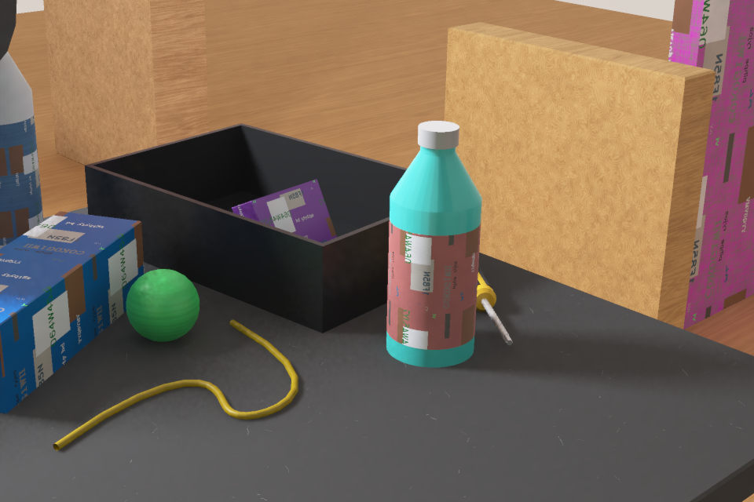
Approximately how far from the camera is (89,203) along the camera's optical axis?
112.5 cm

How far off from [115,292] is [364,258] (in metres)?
0.203

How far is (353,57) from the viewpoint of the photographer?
196.27 inches

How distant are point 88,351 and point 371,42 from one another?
14.624 ft

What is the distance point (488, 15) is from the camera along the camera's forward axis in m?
5.920

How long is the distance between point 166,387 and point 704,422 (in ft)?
1.257

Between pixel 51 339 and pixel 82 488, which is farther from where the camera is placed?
pixel 51 339

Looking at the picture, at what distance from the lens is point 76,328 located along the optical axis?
91.5 centimetres

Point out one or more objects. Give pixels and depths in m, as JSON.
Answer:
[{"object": "ball", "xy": [162, 305], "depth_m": 0.912}]

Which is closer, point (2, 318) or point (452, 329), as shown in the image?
point (2, 318)

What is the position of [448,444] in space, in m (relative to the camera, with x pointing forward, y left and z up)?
(0.808, -0.048, -0.130)

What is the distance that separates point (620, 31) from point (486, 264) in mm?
4728

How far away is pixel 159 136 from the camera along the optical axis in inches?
127.55

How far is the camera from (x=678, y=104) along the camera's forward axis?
2054mm

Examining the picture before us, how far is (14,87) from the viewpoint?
105.0 centimetres

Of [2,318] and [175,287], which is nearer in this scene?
[2,318]

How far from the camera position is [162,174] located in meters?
1.184

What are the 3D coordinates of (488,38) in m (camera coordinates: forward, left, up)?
(2.329, -0.217, 0.413)
